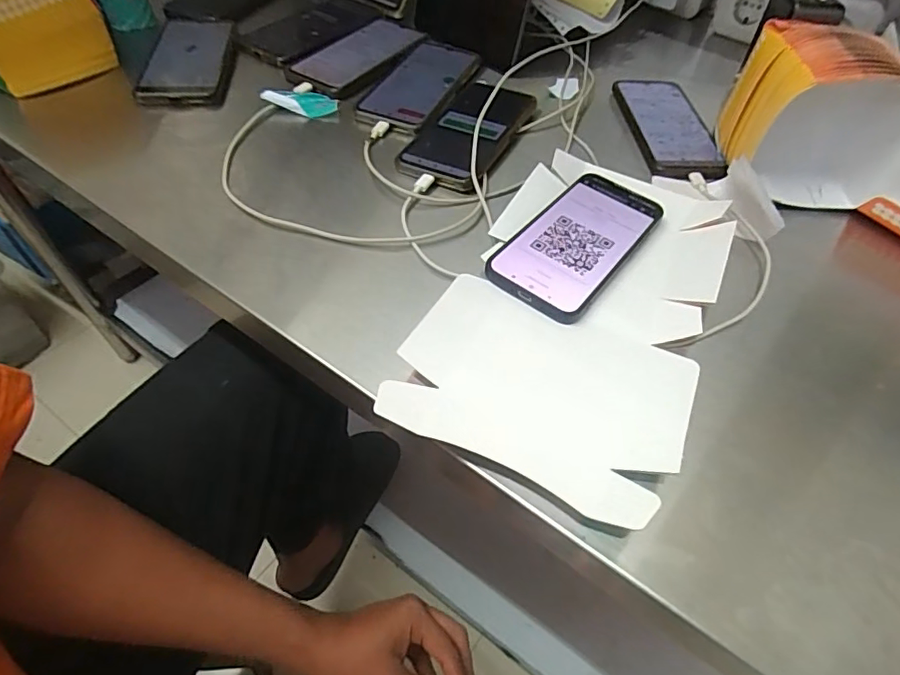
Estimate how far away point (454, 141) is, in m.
0.505
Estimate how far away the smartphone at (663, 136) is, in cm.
54.7
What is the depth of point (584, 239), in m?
0.412
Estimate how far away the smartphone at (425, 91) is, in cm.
56.5
